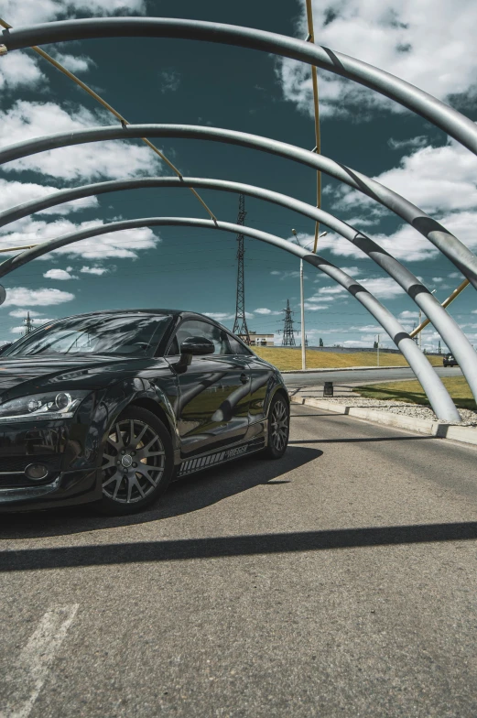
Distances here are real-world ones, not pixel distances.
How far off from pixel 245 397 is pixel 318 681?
150 inches

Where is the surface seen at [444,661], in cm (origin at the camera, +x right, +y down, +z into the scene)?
(74, 109, 189)

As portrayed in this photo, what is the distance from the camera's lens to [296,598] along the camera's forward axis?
244 centimetres

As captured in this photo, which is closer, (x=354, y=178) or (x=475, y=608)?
(x=475, y=608)

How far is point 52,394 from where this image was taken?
11.1ft

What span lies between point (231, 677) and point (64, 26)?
48.2ft

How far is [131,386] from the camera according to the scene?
148 inches

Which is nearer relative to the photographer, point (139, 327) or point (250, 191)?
point (139, 327)

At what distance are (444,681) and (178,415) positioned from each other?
9.21 ft

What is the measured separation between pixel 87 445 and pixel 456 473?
155 inches

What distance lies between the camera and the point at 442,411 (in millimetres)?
11195

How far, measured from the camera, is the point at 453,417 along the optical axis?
11.0m

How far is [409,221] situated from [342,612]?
37.2ft

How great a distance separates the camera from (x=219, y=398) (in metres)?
4.93

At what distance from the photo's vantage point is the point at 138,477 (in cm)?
385

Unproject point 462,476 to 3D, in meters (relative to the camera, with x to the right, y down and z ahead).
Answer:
(2.30, 1.21, 5.35)

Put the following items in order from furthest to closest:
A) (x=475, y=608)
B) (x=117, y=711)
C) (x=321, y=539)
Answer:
(x=321, y=539)
(x=475, y=608)
(x=117, y=711)

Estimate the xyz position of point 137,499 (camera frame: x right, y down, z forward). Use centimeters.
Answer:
(-74, 103, 382)

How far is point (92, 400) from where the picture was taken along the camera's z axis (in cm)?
348

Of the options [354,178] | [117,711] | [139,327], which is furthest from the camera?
[354,178]

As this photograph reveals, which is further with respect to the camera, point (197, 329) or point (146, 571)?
point (197, 329)

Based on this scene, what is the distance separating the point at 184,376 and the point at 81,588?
2154mm

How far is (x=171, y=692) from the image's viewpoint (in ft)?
5.57
